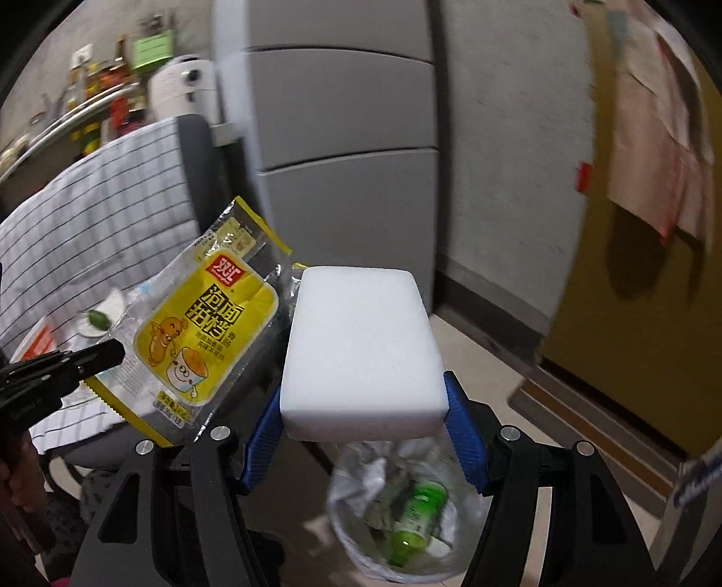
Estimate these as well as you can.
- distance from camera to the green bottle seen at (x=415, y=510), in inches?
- approximately 16.8 inches
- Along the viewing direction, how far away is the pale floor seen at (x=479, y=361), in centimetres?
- approximately 84.1 centimetres
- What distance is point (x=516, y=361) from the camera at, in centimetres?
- approximately 82.1 centimetres
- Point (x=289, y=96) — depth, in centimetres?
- approximately 41.4 centimetres
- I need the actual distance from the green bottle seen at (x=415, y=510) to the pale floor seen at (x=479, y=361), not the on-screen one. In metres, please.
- approximately 0.542 metres
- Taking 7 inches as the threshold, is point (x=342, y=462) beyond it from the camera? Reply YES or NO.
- YES
